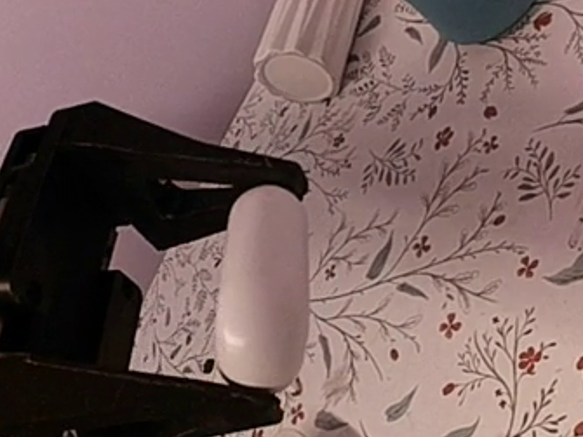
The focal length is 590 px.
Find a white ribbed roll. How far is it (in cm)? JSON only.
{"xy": [301, 54], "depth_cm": 49.4}
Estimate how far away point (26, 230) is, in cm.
15.7
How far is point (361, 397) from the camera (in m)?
0.35
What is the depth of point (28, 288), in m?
0.16
